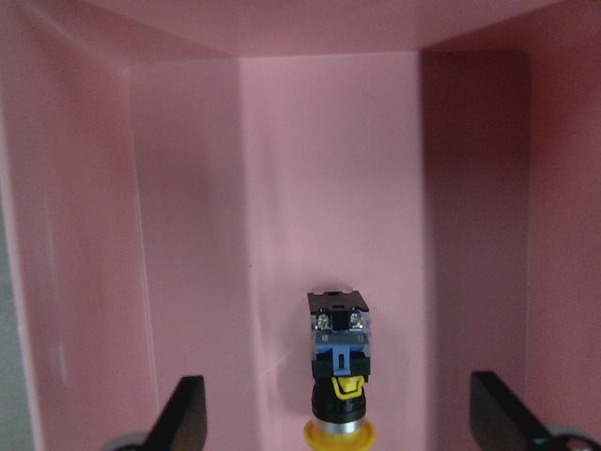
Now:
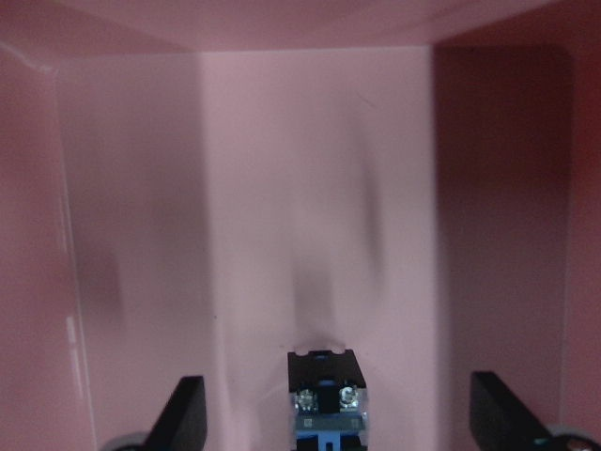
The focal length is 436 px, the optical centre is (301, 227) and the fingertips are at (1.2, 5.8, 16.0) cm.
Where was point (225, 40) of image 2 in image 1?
[259, 49]
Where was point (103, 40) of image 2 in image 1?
[168, 51]
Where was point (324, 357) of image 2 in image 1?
[336, 295]
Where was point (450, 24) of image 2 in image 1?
[433, 33]
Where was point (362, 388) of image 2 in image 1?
[366, 312]
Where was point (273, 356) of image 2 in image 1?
[296, 297]
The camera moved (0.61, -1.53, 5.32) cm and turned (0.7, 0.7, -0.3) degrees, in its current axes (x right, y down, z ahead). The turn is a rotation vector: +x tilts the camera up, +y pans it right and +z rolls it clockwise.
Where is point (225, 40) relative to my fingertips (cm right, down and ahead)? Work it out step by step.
Same point in image 1: (259, 49)
Lens distortion: small
With the camera's turn undone = (259, 49) rotated by (-0.7, -0.7, 0.3) degrees = (255, 55)
Parallax in x = 255 - 225 = 30 px
Pixels from centre = 255 - 301 = -46 px
Depth = (focal length * move right - pixels from centre * move ahead) / parallax = (436 * 0.61 - (-46) * 5.32) / 30 = (265.96 - (-244.72)) / 30 = 510.68 / 30 = 17.0 cm
Right of the camera = (x - centre x) * depth / focal length = (225 - 301) * 17.0 / 436 = -3.0 cm
Down from the camera = (y - centre y) * depth / focal length = (40 - 227) * 17.0 / 436 = -7.3 cm
Offset = (right, down, depth) - fingertips = (-3.0, -7.3, 17.0) - (1.2, 5.8, 16.0) = (-4.2, -13.1, 1.0) cm
Between the fingers? no
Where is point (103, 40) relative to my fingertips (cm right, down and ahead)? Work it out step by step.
Same point in image 1: (168, 51)
Lens distortion: small
With the camera's turn undone = (168, 51) rotated by (-0.7, -0.7, 0.3) degrees = (164, 56)
Parallax in x = 164 - 103 = 61 px
Pixels from centre = 164 - 301 = -137 px
Depth = (focal length * move right - pixels from centre * move ahead) / parallax = (436 * 0.61 - (-137) * 5.32) / 61 = (265.96 - (-728.84)) / 61 = 994.8 / 61 = 16.3 cm
Right of the camera = (x - centre x) * depth / focal length = (103 - 301) * 16.3 / 436 = -7.4 cm
Down from the camera = (y - centre y) * depth / focal length = (40 - 227) * 16.3 / 436 = -7.0 cm
Offset = (right, down, depth) - fingertips = (-7.4, -7.0, 16.3) - (1.2, 5.8, 16.0) = (-8.6, -12.8, 0.3) cm
Between the fingers? no
